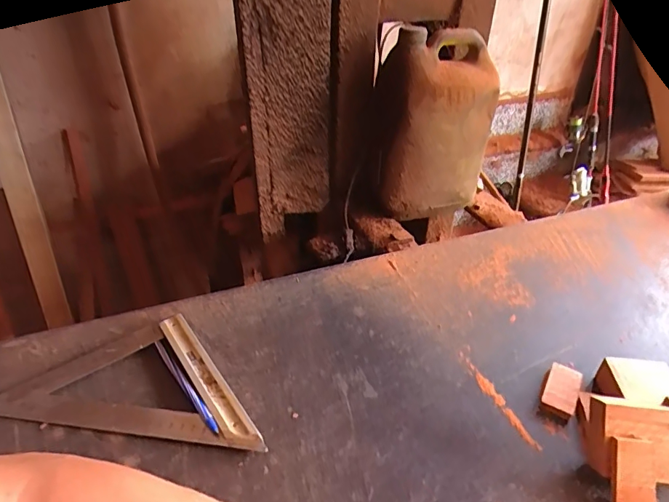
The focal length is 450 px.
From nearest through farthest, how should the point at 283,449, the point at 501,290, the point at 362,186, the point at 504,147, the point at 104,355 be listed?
the point at 283,449
the point at 104,355
the point at 501,290
the point at 362,186
the point at 504,147

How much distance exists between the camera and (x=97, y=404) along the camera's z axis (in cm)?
39.7

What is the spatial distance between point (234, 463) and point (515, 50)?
168.2 centimetres

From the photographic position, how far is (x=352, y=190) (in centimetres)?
79.1

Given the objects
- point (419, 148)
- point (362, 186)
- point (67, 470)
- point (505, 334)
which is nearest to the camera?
point (67, 470)

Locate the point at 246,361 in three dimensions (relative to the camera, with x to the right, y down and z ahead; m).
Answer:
(-0.088, 0.109, 0.450)

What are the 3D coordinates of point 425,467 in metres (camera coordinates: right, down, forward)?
(0.074, 0.175, 0.366)

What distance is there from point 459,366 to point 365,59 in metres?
0.508

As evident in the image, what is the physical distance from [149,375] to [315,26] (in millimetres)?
520

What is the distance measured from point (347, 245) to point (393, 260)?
12.8 cm

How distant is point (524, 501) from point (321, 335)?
23.2 cm

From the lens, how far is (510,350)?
46.9cm

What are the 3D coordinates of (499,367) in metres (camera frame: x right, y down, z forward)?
(0.165, 0.115, 0.450)

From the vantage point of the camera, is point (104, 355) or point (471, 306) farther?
point (471, 306)

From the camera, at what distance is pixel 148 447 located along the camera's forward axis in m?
0.373

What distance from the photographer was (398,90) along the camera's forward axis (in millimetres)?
727

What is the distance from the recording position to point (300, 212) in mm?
791

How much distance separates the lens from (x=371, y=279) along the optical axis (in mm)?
564

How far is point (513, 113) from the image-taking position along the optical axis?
1.740 meters

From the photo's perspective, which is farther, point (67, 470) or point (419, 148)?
point (419, 148)

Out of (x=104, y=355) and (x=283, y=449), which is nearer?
(x=283, y=449)

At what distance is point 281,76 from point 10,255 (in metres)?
0.877

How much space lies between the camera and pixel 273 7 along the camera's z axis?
0.635 m
